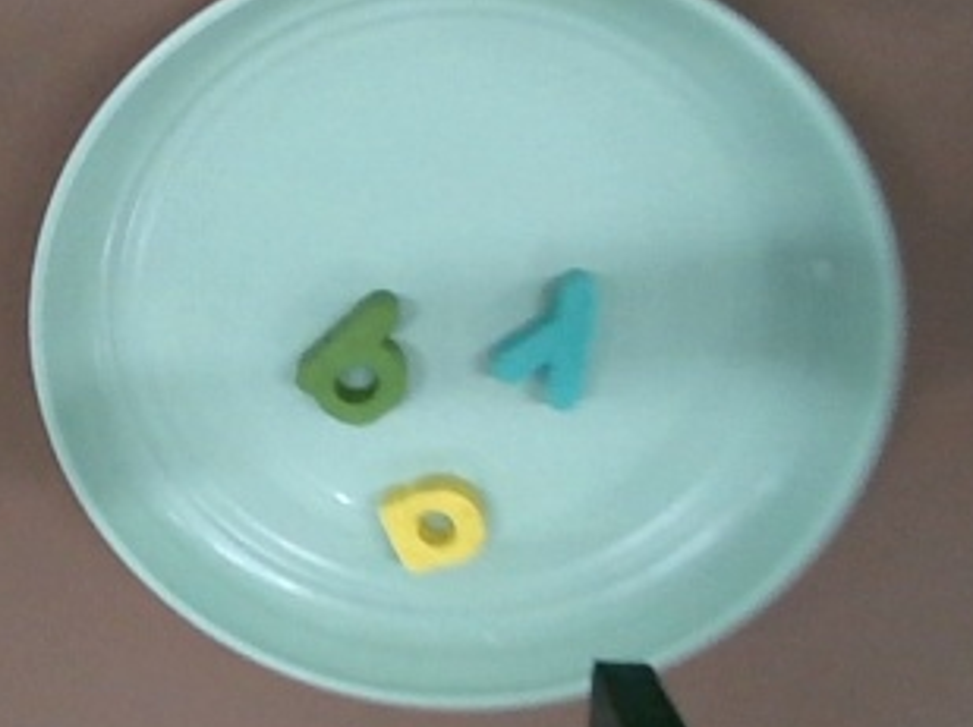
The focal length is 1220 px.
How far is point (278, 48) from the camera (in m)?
0.270
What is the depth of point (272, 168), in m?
0.286
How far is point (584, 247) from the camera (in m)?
0.287
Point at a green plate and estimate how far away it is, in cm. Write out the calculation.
Location: (445, 121)
Edges: (33, 321), (902, 321)
Size in pixels = 902 - 33 = 869 px
Real size ≈ 19.6 cm
Distance = focal length × real size / size in pixels = 1220 × 19.6 / 869 = 27.5 cm
